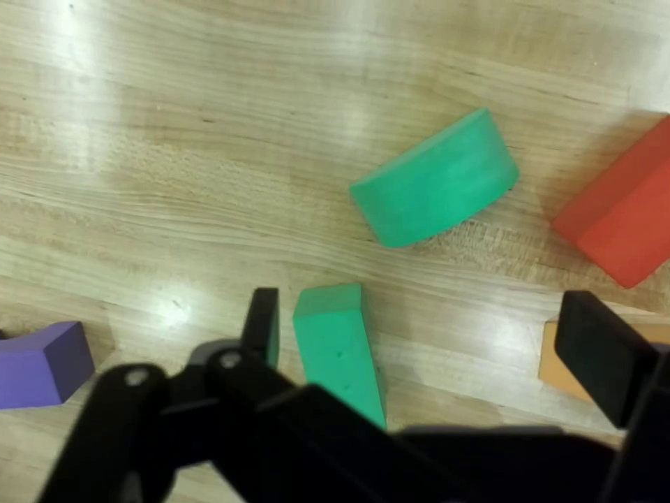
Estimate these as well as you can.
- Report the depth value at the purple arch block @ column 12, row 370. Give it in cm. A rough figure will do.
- 29 centimetres
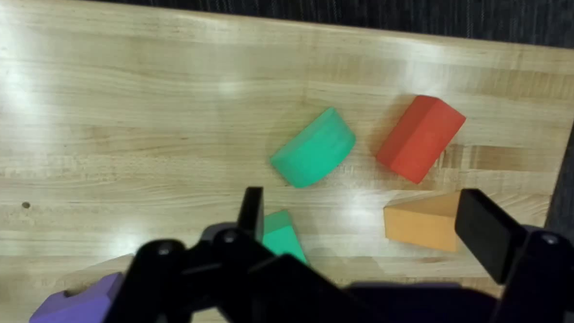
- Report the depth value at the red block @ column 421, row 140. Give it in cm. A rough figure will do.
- 32 centimetres
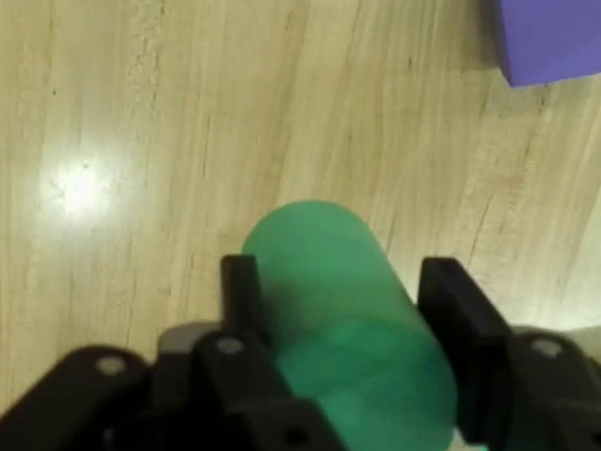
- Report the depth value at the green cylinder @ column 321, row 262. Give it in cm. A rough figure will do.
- 16 centimetres
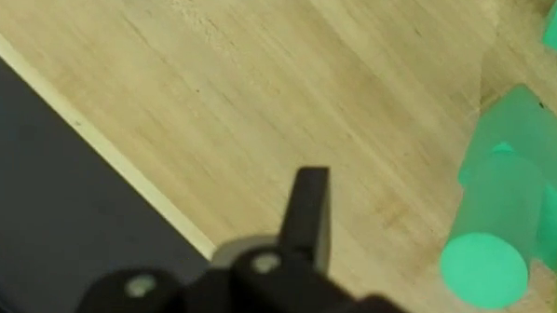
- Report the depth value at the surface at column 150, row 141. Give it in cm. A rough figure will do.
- 54 centimetres
